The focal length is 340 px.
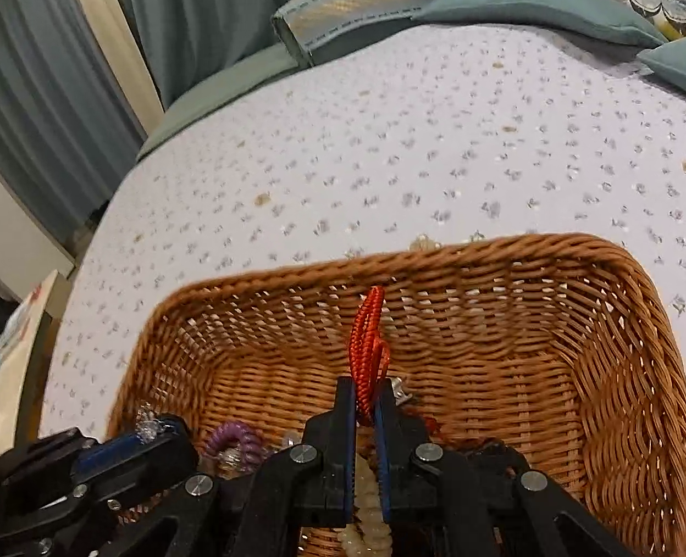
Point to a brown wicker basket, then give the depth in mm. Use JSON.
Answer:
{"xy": [633, 407], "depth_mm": 91}

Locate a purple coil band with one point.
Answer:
[232, 438]

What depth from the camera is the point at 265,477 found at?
6.7 centimetres

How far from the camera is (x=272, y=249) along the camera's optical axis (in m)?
0.306

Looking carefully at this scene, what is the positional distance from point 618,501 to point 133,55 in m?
2.263

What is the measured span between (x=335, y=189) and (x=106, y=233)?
0.491 m

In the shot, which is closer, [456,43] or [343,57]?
[456,43]

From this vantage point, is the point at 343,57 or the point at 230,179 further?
the point at 343,57

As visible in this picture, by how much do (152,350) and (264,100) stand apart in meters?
0.678

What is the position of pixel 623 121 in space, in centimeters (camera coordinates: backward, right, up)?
(-26.3, 32.5, 19.6)

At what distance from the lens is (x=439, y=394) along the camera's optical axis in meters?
0.161

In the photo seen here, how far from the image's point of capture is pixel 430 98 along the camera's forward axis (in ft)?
1.351

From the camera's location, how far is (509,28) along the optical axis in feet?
1.595

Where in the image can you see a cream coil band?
(366,534)

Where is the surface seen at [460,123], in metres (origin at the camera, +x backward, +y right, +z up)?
(-0.345, 0.132, 0.181)

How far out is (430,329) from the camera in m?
0.168

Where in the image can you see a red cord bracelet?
(368, 341)

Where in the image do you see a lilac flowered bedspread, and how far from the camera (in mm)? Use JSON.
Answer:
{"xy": [474, 144], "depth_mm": 308}

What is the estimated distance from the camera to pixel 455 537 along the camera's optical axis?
4.7 centimetres

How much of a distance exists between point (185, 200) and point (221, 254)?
0.189 metres

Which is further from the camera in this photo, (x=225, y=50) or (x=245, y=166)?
(x=225, y=50)

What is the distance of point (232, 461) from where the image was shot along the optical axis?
0.153 metres
